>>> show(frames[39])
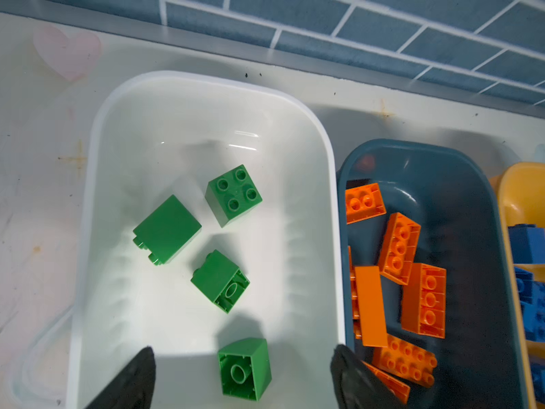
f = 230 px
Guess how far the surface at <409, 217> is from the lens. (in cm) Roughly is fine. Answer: roughly 28cm
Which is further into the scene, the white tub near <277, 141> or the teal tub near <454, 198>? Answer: the teal tub
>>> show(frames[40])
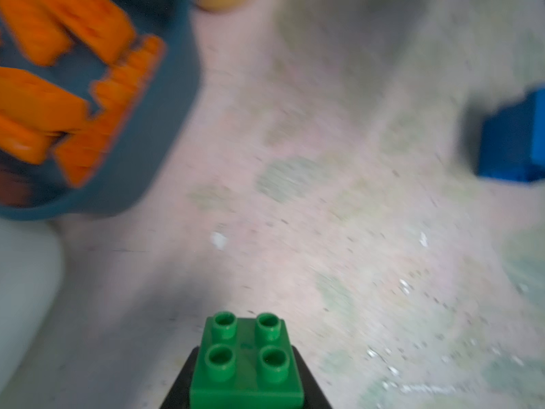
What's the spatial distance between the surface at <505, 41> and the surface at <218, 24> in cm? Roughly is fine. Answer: roughly 20cm
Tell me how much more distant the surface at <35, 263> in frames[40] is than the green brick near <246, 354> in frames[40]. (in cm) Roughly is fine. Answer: roughly 5cm
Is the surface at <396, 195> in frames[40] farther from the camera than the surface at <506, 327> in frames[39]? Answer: nope
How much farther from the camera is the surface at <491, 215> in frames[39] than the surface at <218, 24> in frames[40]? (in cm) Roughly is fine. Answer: 5cm
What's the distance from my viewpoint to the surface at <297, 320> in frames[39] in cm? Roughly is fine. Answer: roughly 20cm
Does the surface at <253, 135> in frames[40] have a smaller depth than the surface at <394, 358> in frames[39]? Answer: yep
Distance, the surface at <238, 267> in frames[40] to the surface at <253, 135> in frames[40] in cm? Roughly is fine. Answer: roughly 9cm
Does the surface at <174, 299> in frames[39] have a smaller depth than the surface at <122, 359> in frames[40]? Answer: nope
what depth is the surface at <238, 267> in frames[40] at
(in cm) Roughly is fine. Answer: roughly 16cm
